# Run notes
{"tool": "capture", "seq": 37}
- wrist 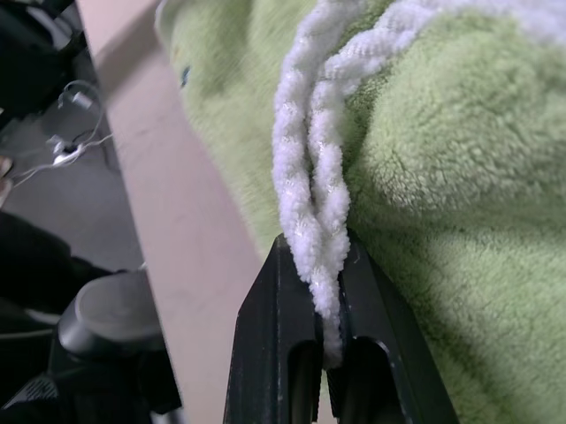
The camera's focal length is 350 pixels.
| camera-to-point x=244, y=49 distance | 5.1 in |
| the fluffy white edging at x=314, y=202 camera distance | 2.9 in |
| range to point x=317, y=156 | 3.0 in |
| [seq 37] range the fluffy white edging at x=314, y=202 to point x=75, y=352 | 13.7 in |
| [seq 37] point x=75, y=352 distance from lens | 12.8 in |
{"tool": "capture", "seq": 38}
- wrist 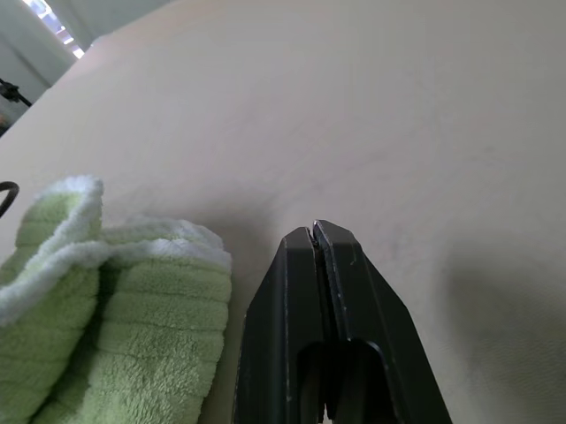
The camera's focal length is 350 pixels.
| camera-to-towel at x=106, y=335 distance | 4.6 in |
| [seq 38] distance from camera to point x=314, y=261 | 2.9 in |
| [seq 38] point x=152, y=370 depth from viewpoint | 4.3 in |
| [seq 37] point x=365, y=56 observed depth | 3.1 in |
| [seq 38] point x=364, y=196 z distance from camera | 6.3 in |
